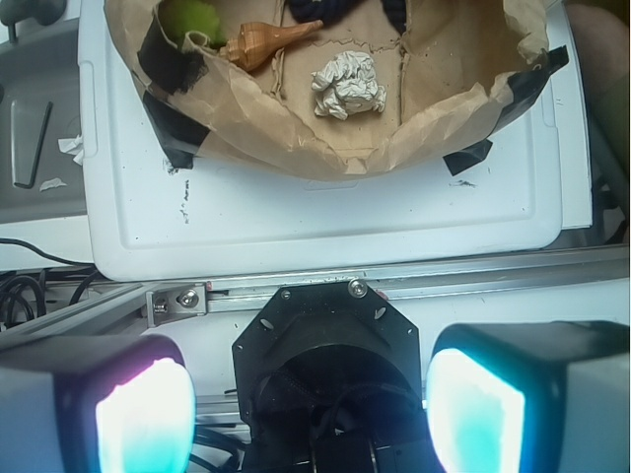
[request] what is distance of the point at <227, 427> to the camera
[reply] 26.8 cm
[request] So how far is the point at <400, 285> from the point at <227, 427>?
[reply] 19.0 cm
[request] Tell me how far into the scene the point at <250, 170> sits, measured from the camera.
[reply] 27.4 cm
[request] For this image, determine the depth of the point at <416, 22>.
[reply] 25.4 cm
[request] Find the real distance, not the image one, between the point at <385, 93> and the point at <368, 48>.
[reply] 4.2 cm
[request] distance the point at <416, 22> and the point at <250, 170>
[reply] 18.3 cm
